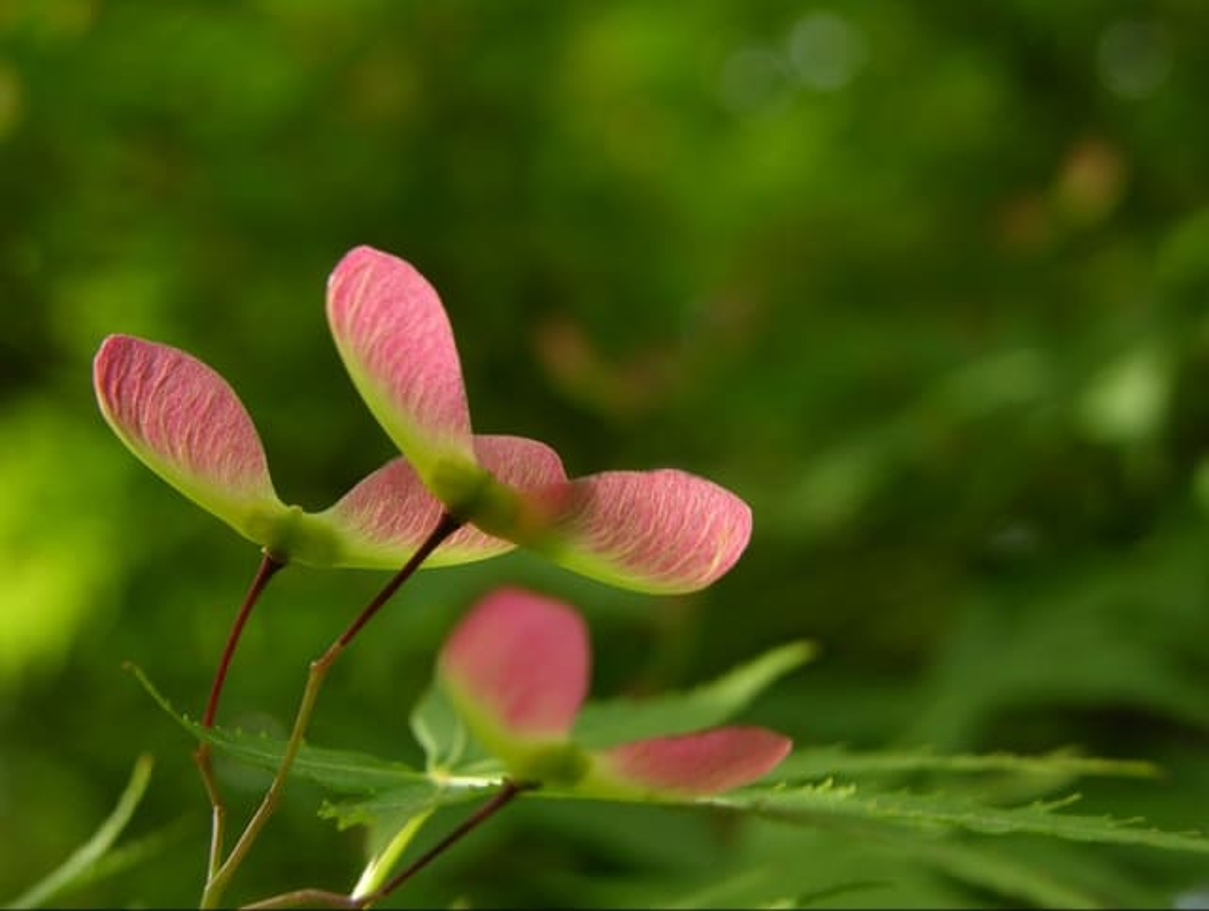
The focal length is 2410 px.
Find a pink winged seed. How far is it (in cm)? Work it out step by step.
Pixel: (416, 509)
Endpoints: (346, 535), (560, 462)
Size in pixels = √((560 - 346)² + (535 - 462)²) = 226 px
Actual size ≈ 1.3 cm
Distance = focal length × actual size / size in pixels = 2410 × 1.3 / 226 = 13.9 cm
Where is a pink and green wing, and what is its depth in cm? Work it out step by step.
Pixel: (405, 365)
Endpoints: (356, 248), (461, 496)
Size in pixels = √((461 - 356)² + (496 - 248)²) = 269 px
Actual size ≈ 1.5 cm
Distance = focal length × actual size / size in pixels = 2410 × 1.5 / 269 = 13.4 cm
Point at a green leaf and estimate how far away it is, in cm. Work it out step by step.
Pixel: (962, 762)
Endpoints: (781, 766), (1155, 766)
Size in pixels = 1155 - 781 = 374 px
Actual size ≈ 2.6 cm
Distance = focal length × actual size / size in pixels = 2410 × 2.6 / 374 = 16.8 cm
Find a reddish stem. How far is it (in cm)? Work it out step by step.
Pixel: (237, 632)
Endpoints: (203, 726), (271, 554)
Size in pixels = √((271 - 203)² + (726 - 554)²) = 185 px
Actual size ≈ 1.1 cm
Distance = focal length × actual size / size in pixels = 2410 × 1.1 / 185 = 14.3 cm
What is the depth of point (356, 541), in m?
0.141
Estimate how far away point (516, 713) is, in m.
0.129
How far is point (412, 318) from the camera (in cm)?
13.2
